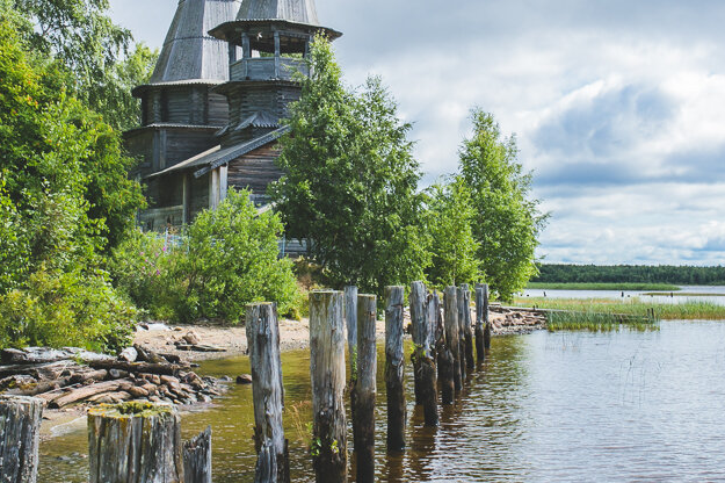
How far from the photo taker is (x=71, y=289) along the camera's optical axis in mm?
16634

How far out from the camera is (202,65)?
45850 millimetres

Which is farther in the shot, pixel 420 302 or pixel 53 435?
pixel 420 302

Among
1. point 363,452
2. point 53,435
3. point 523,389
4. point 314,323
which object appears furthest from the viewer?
point 523,389

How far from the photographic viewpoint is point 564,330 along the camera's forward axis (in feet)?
116

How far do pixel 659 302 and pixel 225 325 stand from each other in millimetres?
29585

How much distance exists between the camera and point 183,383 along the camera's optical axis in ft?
52.7

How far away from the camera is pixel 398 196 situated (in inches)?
1122

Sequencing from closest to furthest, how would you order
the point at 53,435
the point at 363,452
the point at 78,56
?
the point at 363,452
the point at 53,435
the point at 78,56

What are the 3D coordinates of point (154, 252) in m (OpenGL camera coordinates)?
(-6.21, -0.31, -27.06)

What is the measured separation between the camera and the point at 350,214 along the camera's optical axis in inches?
1096

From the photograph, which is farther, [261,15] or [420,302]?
[261,15]

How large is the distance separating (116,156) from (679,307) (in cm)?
2926

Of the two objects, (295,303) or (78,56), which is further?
(78,56)

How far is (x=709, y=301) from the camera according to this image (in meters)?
57.8

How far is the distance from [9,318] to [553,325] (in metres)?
25.8

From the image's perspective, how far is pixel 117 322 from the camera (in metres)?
18.3

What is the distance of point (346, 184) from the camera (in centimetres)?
2774

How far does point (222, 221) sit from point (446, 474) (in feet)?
55.5

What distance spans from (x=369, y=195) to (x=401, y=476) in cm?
1734

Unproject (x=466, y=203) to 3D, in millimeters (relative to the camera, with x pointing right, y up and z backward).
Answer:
(4296, 1562, -36573)

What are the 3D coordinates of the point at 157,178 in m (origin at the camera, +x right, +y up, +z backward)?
(-9.94, 3.09, -43.57)

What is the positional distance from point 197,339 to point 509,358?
8.80 m
